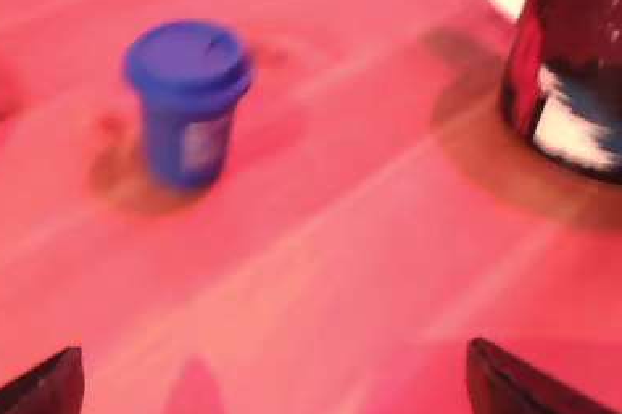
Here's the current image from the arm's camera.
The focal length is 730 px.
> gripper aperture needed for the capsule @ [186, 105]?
1.1 inches
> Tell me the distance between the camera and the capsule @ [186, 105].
7.4 inches
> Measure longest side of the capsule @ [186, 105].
1.9 inches
